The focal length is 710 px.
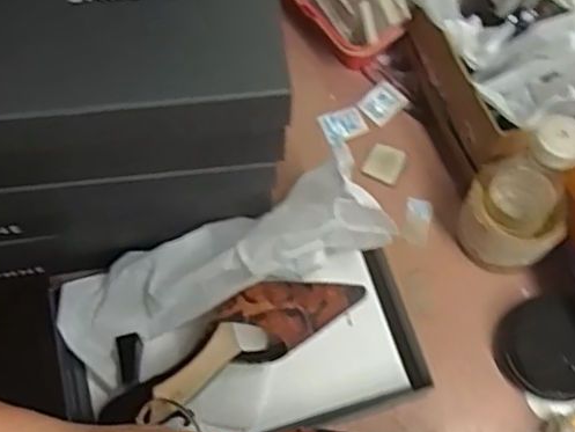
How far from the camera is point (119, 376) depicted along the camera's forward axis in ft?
2.13

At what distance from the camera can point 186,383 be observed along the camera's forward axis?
2.038 feet

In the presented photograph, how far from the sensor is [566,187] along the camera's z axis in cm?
61.2

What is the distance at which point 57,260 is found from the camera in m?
0.65

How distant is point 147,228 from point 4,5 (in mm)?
215

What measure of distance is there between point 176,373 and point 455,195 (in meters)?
0.34

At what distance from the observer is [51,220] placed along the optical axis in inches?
22.49

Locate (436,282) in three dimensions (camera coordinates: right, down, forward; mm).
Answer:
(143, 63, 686)

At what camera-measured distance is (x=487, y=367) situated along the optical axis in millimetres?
663

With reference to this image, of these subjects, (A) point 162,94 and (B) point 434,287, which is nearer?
(A) point 162,94

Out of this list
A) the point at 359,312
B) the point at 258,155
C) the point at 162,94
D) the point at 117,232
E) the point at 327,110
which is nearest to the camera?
the point at 162,94

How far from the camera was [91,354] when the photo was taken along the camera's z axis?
64.4cm

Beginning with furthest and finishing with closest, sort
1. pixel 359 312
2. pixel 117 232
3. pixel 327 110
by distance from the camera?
1. pixel 327 110
2. pixel 359 312
3. pixel 117 232

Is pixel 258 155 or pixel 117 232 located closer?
pixel 258 155

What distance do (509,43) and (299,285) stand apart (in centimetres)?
30.5

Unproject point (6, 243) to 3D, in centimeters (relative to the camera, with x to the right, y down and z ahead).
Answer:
(-23.6, 2.3, 60.3)

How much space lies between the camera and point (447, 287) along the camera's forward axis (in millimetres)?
686

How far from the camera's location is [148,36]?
0.46 metres

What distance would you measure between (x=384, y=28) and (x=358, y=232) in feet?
0.82

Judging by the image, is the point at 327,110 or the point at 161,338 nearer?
the point at 161,338

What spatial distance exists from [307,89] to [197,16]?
0.35 meters

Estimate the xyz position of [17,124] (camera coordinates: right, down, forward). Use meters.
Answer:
(-0.165, -0.056, 0.435)

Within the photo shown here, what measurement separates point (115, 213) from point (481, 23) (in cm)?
39.8
